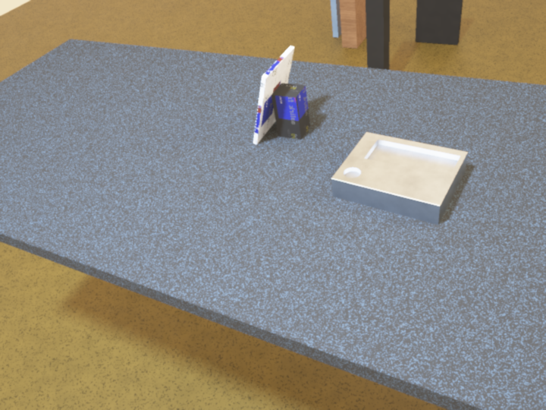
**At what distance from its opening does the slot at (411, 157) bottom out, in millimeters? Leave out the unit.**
9

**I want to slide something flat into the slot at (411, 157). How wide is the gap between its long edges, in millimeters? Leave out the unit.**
52

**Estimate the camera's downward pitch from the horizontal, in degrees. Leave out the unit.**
41

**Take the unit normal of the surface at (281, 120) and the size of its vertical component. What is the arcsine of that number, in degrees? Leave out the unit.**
0

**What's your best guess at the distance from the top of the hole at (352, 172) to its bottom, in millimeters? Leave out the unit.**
7

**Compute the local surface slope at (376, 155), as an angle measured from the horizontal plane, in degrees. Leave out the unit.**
1

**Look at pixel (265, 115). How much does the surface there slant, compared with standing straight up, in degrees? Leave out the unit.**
17

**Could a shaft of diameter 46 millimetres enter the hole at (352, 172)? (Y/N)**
N

